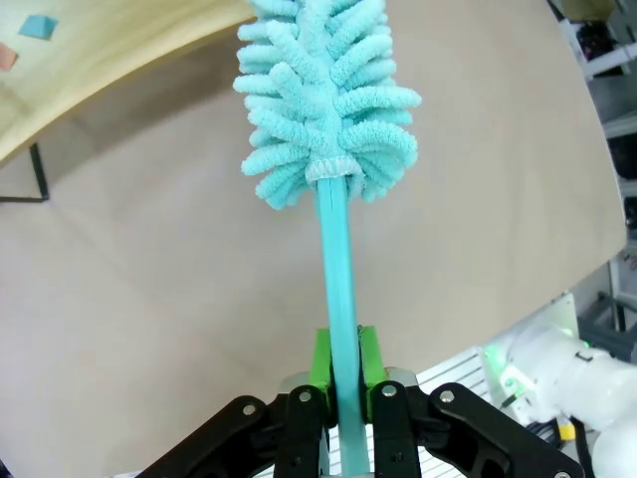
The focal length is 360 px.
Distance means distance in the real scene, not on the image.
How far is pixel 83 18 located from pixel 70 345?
39.1 cm

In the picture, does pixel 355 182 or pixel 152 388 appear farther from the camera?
pixel 152 388

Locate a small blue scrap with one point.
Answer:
(38, 28)

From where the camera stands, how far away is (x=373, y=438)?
0.09 metres

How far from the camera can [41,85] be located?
0.21 metres

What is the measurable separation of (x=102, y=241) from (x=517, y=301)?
0.55 m

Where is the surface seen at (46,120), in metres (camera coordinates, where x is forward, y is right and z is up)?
(0.215, -0.221, 0.099)

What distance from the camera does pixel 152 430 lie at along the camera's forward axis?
1.334ft

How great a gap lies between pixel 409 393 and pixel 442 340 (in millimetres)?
367

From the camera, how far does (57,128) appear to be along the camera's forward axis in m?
0.36

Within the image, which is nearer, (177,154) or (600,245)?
(177,154)

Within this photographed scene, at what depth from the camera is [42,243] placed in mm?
369

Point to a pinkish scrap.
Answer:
(5,57)

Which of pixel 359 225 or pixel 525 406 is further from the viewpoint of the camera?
pixel 525 406

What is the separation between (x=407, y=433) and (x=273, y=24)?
0.12 meters

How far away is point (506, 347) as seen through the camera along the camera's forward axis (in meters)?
0.61

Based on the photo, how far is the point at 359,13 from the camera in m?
0.10

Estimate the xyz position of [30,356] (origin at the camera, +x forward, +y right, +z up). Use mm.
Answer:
(376, -420, -158)

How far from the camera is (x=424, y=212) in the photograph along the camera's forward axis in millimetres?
422
